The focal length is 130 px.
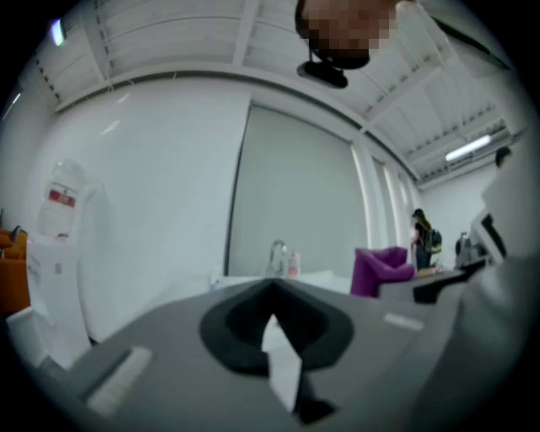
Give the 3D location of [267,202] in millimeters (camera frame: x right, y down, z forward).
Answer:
(-31, -112, 987)

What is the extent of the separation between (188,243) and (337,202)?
133.6cm

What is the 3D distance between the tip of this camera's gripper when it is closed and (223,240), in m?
0.65

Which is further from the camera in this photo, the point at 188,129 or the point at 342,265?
the point at 342,265

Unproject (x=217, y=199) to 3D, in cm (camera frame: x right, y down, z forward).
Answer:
(-32.9, -10.2, 72.7)

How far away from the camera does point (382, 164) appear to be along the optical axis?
2.01 metres

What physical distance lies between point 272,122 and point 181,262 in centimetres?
152.6

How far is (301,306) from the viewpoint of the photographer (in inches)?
2.77

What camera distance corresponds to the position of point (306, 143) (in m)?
1.31

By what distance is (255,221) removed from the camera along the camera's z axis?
922 mm

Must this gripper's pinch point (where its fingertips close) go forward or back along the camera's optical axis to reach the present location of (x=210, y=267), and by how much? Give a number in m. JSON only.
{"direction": "forward", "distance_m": 0.519}

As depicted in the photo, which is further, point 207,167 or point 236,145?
point 236,145

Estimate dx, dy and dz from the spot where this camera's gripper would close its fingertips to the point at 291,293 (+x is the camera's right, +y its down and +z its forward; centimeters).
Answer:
(0.6, 0.2, -2.8)

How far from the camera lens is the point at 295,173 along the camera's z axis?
1.15 metres

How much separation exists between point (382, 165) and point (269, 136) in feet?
8.07

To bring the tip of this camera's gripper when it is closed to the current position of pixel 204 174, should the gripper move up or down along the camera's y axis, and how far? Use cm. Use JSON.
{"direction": "up", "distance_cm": 32.3}

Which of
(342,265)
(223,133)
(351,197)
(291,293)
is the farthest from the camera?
(351,197)

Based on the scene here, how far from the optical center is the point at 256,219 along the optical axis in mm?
928

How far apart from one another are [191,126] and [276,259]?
1164mm

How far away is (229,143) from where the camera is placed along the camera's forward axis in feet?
2.76

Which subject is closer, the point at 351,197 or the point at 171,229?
the point at 171,229

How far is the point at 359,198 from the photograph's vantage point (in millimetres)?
1425

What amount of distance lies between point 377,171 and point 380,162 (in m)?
0.44

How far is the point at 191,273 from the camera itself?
0.59m

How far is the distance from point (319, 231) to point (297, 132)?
1.14 m

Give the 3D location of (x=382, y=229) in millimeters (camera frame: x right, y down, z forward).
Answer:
(1336, 164, 1241)

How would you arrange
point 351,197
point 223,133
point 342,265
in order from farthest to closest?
1. point 351,197
2. point 342,265
3. point 223,133
